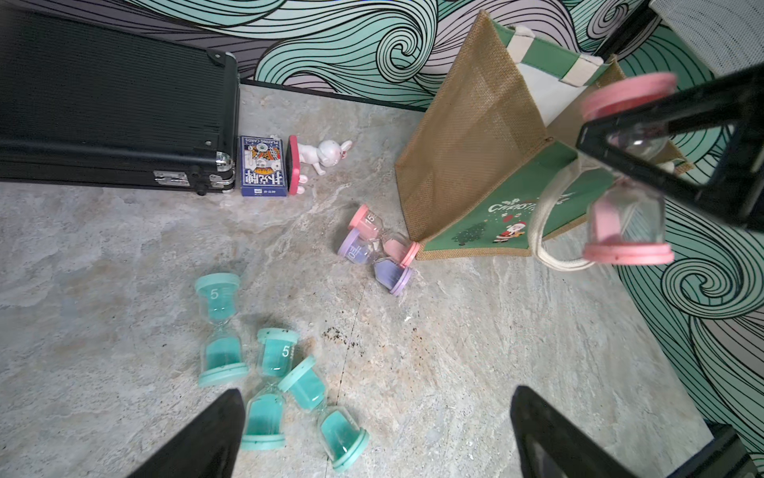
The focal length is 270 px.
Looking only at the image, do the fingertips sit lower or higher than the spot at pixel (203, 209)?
lower
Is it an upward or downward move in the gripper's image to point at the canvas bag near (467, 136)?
up
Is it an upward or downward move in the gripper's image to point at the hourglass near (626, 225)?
up
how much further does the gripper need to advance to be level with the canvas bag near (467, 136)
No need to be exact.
approximately 28 cm
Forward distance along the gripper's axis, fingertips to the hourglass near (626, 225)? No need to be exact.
approximately 9 cm
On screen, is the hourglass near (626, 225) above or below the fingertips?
above
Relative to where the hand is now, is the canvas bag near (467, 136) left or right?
right
